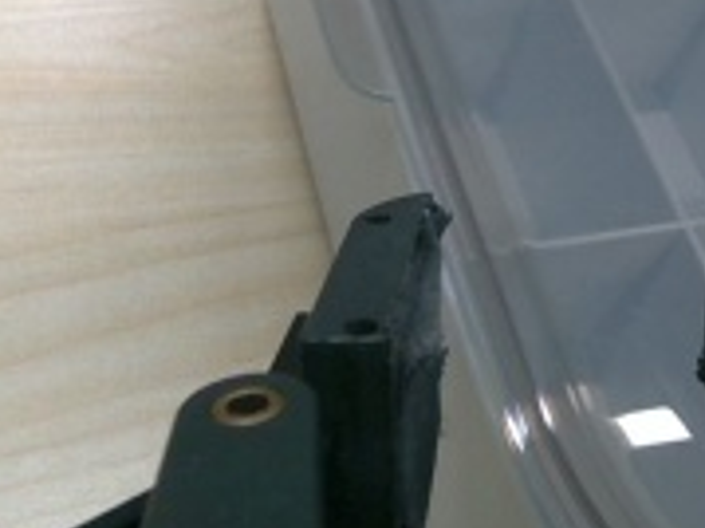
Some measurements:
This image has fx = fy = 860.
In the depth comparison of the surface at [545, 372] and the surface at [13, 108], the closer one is the surface at [545, 372].
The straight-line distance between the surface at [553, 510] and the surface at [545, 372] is 1.8 cm.
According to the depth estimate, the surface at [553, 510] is 11.0 cm from the camera.
